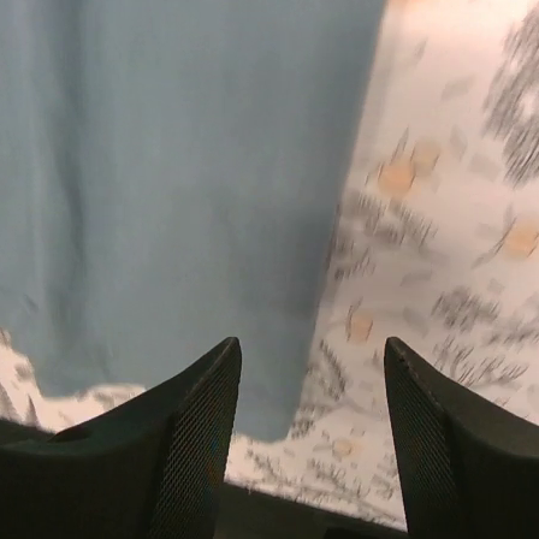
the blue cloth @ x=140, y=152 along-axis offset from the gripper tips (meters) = 0.075
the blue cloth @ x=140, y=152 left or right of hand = left
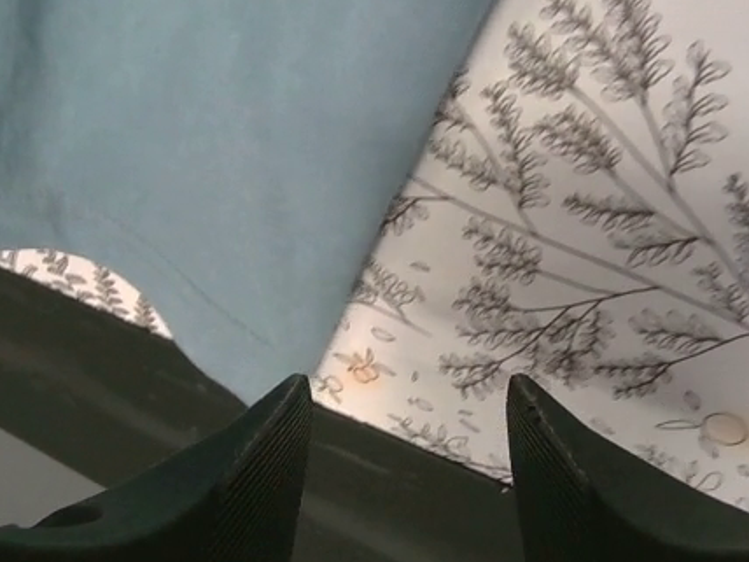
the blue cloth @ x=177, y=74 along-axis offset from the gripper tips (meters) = 0.073
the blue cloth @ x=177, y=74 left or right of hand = left
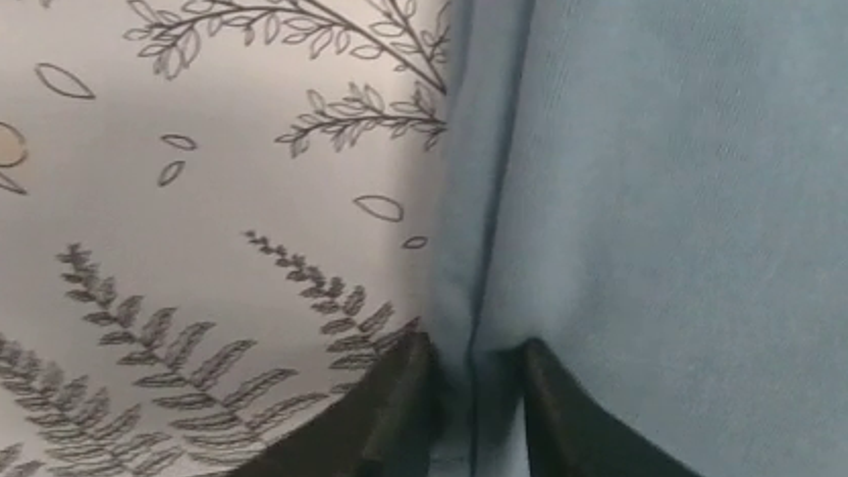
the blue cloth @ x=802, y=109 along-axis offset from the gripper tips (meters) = 0.019
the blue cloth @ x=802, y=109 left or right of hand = right
